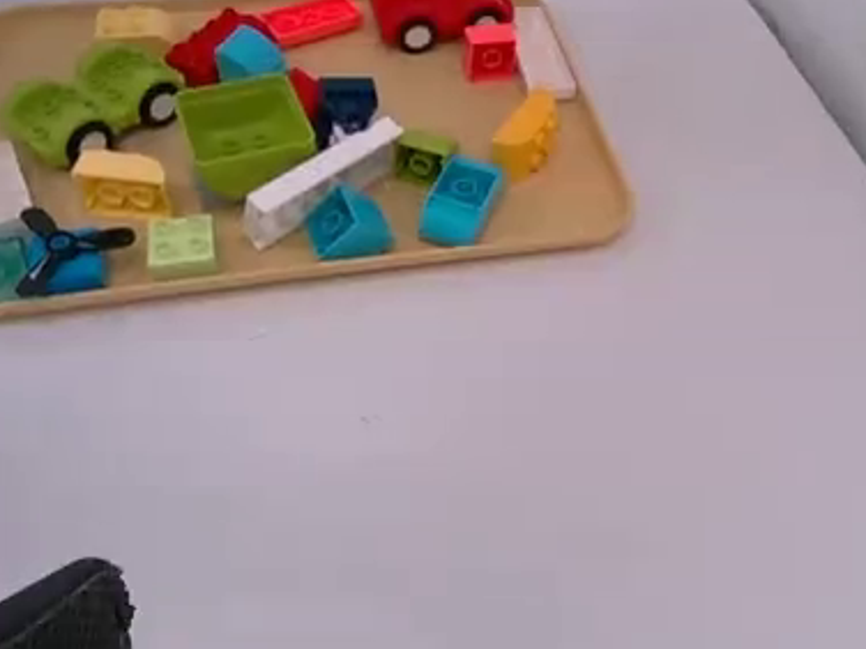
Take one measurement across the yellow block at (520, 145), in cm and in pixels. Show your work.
Actual span ≈ 5.3 cm
Edge pixels: (500, 167), (557, 106)
Apparent span = √((557 - 500)² + (167 - 106)²) = 83 px
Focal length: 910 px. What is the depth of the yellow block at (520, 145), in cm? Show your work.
Depth = focal length × actual span / apparent span = 910 × 5.3 / 83 = 58.1 cm
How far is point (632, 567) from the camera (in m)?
0.399
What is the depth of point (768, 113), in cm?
63.2
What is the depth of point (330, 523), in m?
0.396
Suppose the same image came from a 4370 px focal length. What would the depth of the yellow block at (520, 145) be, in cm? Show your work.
Depth = focal length × actual span / apparent span = 4370 × 5.3 / 83 = 279.0 cm
